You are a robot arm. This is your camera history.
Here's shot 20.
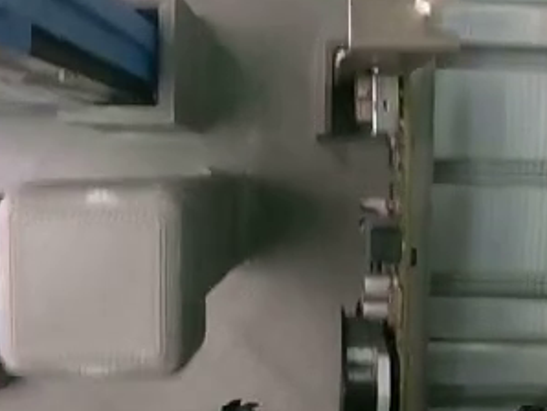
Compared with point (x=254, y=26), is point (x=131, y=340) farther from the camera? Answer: No.
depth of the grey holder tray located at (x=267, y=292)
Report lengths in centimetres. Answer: The camera is 24.9 cm from the grey holder tray located at (x=267, y=292).
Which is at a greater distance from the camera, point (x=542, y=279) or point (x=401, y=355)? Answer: It would be point (x=542, y=279).
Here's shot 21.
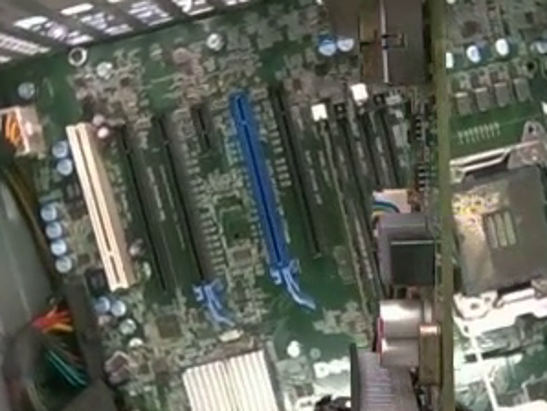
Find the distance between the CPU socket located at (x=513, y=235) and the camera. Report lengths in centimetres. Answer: Roughly 36.5 cm.
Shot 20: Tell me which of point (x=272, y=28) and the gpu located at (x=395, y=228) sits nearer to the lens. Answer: The gpu located at (x=395, y=228), it seems.
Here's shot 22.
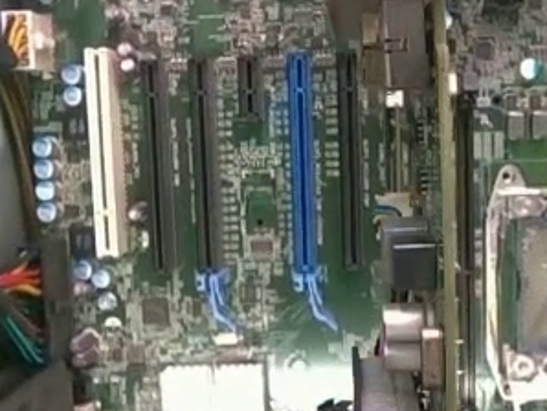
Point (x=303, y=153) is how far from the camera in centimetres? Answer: The depth is 30.4 cm.
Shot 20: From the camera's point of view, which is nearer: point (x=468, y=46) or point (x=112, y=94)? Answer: That would be point (x=112, y=94).
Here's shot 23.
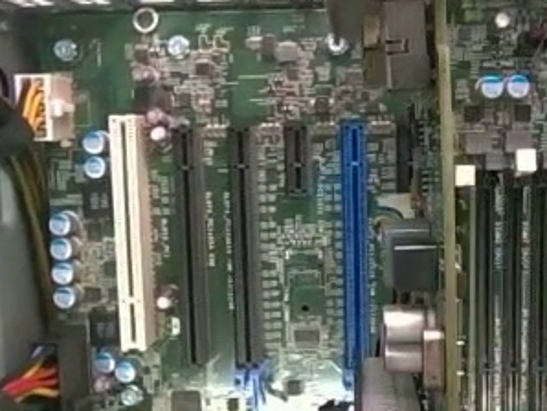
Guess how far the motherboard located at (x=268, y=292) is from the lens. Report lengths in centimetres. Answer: The camera is 27.5 cm from the motherboard located at (x=268, y=292).
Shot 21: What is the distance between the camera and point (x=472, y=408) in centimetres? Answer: Roughly 37.4 cm.
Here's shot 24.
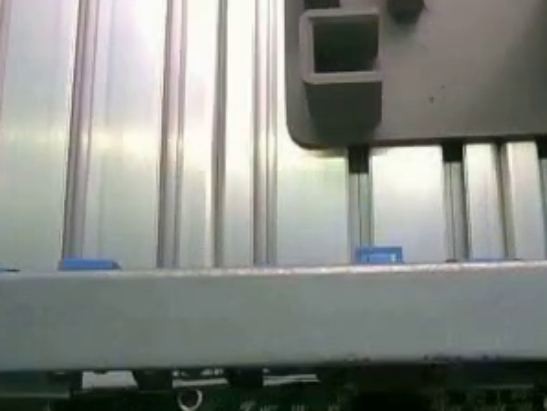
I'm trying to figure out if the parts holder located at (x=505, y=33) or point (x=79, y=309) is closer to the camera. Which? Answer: Point (x=79, y=309) is nearer.
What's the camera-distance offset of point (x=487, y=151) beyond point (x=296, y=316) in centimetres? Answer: Point (x=487, y=151) is 17.6 cm farther back.
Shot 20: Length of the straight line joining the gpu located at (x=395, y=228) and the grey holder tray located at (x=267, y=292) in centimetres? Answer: About 8.4 cm.
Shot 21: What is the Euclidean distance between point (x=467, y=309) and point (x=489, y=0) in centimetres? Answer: About 15.9 cm.
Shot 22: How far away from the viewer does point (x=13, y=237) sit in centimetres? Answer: Estimated at 31.6 cm.
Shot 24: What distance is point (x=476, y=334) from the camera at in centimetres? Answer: The camera is 11.7 cm from point (x=476, y=334).
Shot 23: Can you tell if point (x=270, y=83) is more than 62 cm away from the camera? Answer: No.
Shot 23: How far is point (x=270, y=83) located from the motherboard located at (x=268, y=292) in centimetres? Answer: Around 7.8 cm.
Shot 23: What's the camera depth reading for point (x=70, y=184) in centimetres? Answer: 28.0 cm.
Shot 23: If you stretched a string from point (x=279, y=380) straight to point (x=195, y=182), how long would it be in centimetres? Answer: Looks like 8.2 cm.
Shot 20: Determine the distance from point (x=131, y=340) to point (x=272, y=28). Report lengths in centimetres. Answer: Looks like 15.8 cm.
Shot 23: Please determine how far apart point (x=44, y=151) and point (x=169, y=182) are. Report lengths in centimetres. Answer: Around 4.7 cm, point to point.
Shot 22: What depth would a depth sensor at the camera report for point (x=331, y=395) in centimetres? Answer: Close to 31.5 cm.
